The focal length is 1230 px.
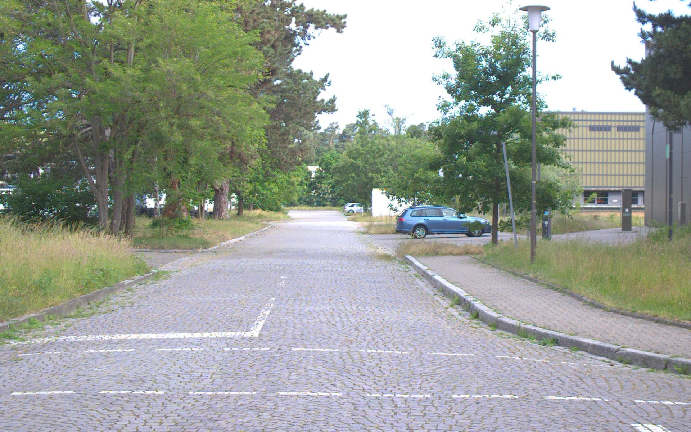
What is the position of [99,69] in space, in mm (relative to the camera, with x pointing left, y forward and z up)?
(8257, 41744, 4772)

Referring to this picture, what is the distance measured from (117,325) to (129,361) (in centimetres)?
373

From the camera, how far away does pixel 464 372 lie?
11.6 m

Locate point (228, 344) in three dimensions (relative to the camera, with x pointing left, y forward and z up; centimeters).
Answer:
(124, 1341, -144)

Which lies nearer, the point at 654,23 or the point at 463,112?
the point at 654,23

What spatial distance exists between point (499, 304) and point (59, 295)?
21.5ft

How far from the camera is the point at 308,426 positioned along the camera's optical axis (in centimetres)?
854

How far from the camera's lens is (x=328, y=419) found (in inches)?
347

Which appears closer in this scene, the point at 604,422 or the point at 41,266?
the point at 604,422

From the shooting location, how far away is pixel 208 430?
8.27 m

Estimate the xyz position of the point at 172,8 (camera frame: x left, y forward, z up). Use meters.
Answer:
(5.35, 38.58, 6.32)

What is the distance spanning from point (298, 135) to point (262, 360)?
59.3 metres

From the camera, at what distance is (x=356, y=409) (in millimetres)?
9271

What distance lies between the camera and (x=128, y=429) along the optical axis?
8.31 meters

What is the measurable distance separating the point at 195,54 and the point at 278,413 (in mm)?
31247

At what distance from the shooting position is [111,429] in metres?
8.36

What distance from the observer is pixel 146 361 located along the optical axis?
1201cm

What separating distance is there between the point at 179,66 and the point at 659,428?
3002 centimetres

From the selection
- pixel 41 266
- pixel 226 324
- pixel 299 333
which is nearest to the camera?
pixel 299 333

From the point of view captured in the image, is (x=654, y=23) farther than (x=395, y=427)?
Yes

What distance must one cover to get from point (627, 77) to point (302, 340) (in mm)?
18453

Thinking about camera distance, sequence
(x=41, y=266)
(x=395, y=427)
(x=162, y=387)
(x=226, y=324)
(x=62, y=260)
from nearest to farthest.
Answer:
(x=395, y=427) → (x=162, y=387) → (x=226, y=324) → (x=41, y=266) → (x=62, y=260)

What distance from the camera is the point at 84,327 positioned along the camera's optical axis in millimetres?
15846
